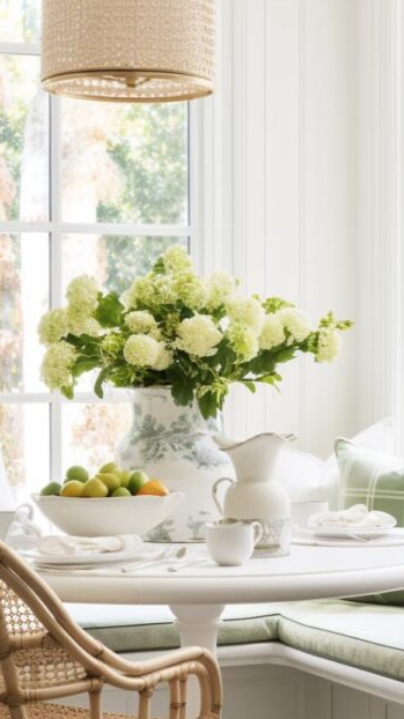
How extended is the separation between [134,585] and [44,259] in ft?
6.93

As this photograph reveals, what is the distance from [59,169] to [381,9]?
41.9 inches

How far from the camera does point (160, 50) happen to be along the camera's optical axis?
2900 mm

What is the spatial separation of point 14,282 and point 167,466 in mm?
1544

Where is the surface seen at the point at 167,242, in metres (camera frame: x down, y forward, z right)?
(-0.35, 4.44, -0.10)

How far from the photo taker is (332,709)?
12.9ft

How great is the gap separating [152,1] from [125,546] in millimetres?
1081

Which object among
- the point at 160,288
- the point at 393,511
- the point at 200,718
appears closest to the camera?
the point at 200,718

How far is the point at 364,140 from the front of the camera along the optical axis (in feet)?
14.7

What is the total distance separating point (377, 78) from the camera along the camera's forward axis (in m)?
4.39

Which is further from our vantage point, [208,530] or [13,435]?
[13,435]

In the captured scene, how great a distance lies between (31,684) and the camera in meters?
2.10

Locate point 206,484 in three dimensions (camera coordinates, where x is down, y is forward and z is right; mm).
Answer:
(248, 2912, 9)

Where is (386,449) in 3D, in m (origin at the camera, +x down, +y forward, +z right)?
(0.25, 4.17, 0.52)

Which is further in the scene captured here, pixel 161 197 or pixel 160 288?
pixel 161 197

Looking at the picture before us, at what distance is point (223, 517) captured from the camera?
9.04 ft

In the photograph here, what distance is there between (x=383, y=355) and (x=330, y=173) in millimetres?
598

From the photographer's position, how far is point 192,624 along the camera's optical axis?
2949 millimetres

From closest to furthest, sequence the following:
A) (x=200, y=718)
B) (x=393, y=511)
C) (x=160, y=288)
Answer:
(x=200, y=718), (x=160, y=288), (x=393, y=511)

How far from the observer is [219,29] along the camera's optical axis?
444 centimetres

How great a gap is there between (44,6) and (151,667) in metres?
1.45

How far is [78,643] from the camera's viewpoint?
6.86 ft

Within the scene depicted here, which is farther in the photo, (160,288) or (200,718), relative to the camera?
(160,288)
